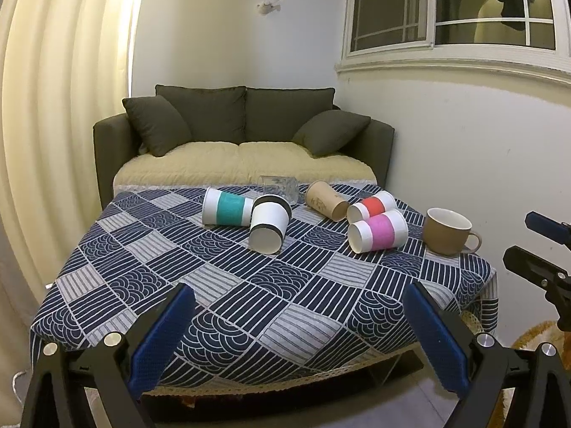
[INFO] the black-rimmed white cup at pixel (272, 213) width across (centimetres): 6.0
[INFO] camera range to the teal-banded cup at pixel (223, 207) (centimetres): 46.7
